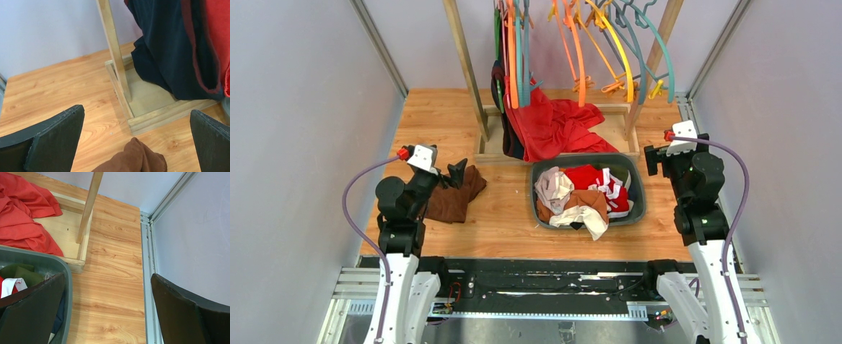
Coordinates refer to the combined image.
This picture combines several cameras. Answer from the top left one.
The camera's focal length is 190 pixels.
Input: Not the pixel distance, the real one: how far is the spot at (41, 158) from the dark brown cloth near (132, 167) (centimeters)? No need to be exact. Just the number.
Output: 28
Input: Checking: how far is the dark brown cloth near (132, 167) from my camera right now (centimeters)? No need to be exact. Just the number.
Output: 33
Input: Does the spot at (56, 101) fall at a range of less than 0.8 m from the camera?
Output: yes
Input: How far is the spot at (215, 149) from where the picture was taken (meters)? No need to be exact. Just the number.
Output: 0.09
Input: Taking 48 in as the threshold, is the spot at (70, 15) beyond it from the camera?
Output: no
